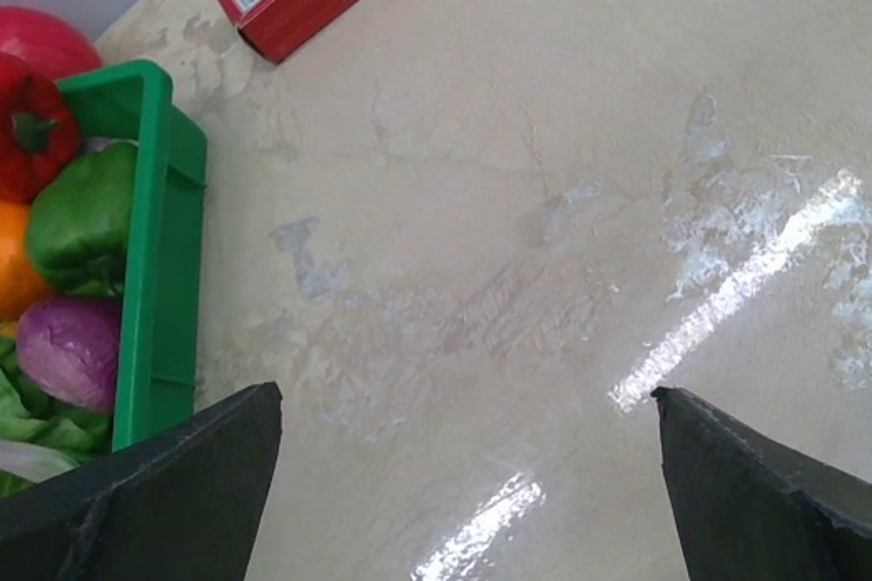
Q: tcp to the orange along the approach axis, how far
[a] 170 mm [b] 307 mm
A: a
Q: Which way, and how far, should the hand shift sideways to be centered on the orange?
[a] 277 mm right [b] 277 mm left
A: b
Q: Distance of the red pepper from the gripper fingertips?
[a] 120 mm [b] 204 mm [c] 347 mm
A: c
